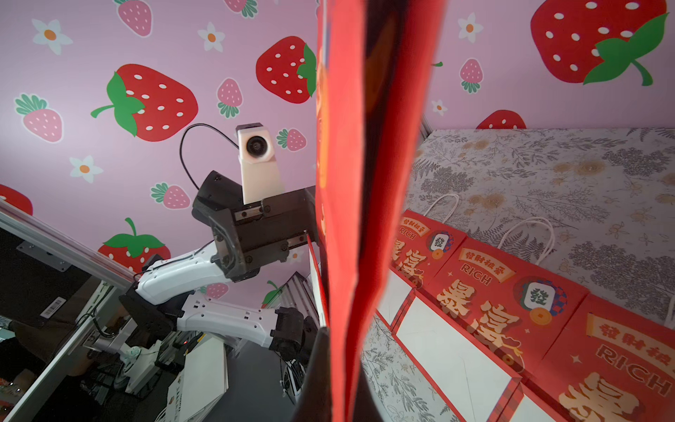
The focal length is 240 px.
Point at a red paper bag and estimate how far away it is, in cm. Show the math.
Position in the image: (514, 304)
Endpoints: (473, 335), (524, 261)
Size in pixels = √((524 − 473)² + (335 − 261)²) = 90 px
Actual size ≈ 15.7 cm
Distance from the camera = focal length × actual size ÷ size in pixels = 240 × 15.7 ÷ 90 = 41.9 cm
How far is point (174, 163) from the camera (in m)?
0.654
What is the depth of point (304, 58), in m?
0.719
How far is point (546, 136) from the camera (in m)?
0.579
